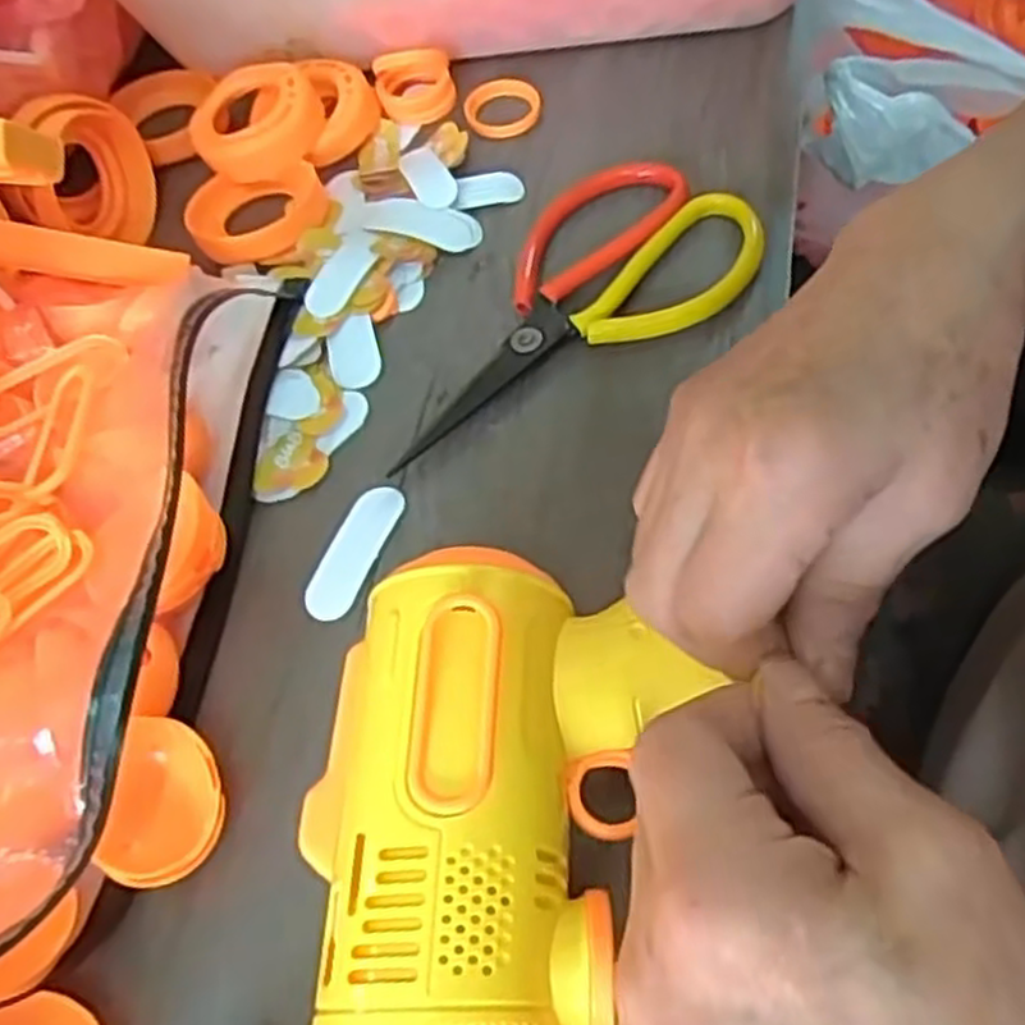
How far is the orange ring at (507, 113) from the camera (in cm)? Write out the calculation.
Endpoints: (461, 109), (543, 109)
True size ≈ 3.8 cm
Size in the image = 543 − 461 = 82 px
Focal length ≈ 950 px
Depth = focal length × true size / size in the image = 950 × 3.8 / 82 = 44.0 cm
